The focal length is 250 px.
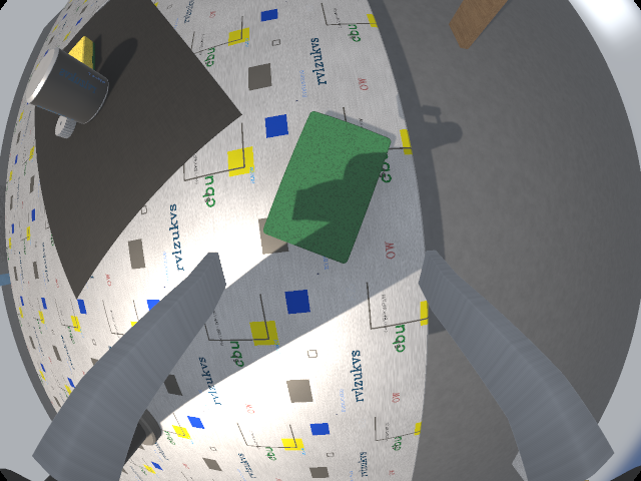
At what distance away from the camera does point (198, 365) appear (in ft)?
0.708

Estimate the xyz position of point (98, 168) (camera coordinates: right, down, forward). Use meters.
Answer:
(-0.275, -0.089, 0.207)

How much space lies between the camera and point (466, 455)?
121.1 centimetres

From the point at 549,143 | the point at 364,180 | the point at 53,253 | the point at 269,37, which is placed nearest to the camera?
the point at 364,180

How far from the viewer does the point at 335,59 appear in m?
0.196

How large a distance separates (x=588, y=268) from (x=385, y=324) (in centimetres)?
227.9

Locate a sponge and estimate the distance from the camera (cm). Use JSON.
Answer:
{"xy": [328, 186], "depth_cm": 17.4}

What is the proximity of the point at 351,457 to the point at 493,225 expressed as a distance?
132.6 centimetres

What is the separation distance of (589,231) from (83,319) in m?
2.616

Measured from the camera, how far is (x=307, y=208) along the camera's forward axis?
6.88 inches

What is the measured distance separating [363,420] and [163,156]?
13.74 inches

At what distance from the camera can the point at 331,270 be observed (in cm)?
20.7

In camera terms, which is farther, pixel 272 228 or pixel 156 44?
pixel 156 44

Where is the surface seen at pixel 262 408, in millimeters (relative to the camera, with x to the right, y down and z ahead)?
(-62, 181, 217)

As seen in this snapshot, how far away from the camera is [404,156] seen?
0.658 feet

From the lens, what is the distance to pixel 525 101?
1.062m

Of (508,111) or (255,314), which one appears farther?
(508,111)

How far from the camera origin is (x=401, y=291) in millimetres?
207

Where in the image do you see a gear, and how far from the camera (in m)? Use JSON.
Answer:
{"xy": [68, 127], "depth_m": 0.194}
